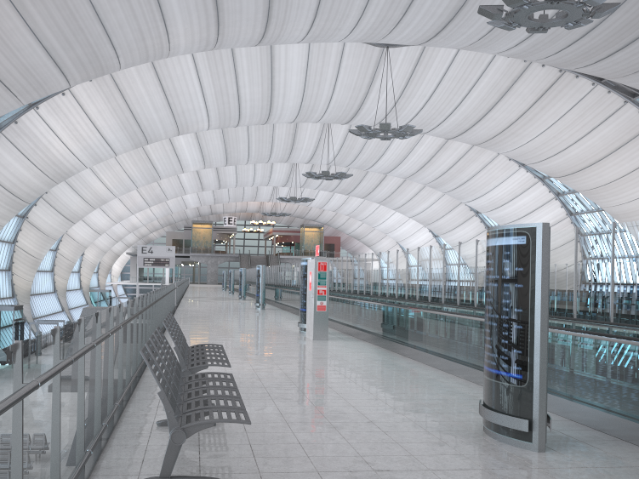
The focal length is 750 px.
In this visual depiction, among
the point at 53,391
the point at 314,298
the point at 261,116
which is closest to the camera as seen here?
the point at 53,391

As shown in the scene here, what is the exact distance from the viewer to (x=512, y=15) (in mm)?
22575

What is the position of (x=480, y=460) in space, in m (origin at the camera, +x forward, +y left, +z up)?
(5.79, -1.24, -1.71)

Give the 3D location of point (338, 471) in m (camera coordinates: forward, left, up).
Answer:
(5.35, -0.13, -1.67)

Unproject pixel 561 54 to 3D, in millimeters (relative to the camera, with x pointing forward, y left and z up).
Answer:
(34048, -10730, 8185)

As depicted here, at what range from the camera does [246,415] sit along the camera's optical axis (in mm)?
5000

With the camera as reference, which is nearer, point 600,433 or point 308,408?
point 600,433

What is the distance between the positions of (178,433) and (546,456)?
10.0 feet

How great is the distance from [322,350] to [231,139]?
4932cm

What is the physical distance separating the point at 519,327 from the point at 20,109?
38.4 m

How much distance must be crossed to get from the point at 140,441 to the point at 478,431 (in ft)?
9.98

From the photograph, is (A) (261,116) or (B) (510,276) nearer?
(B) (510,276)

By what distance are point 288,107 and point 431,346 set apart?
3632 cm

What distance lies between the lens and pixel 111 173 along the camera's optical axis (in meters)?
61.3

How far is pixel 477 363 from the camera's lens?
10.5 meters

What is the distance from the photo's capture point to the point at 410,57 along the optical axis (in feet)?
142

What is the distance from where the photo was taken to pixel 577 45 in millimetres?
32584

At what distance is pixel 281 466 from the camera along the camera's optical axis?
5.45 metres

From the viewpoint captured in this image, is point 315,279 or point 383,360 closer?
point 383,360

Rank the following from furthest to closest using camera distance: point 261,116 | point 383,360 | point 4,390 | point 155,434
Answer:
point 261,116 > point 383,360 > point 155,434 > point 4,390

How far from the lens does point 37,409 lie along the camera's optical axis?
153 inches

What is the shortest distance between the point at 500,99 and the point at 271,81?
14.0 metres

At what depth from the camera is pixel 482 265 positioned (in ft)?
47.5
